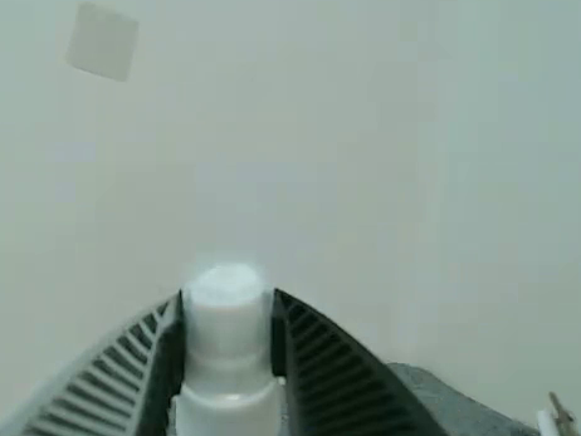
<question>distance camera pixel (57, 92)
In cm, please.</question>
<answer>approximately 46.2 cm</answer>
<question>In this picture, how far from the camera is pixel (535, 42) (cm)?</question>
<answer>approximately 64.3 cm</answer>
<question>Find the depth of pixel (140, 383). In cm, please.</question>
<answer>approximately 9.5 cm</answer>
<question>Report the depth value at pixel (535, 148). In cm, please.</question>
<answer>approximately 66.4 cm</answer>
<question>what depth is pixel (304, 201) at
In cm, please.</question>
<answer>approximately 63.8 cm</answer>
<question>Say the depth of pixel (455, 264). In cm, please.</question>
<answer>approximately 73.3 cm</answer>
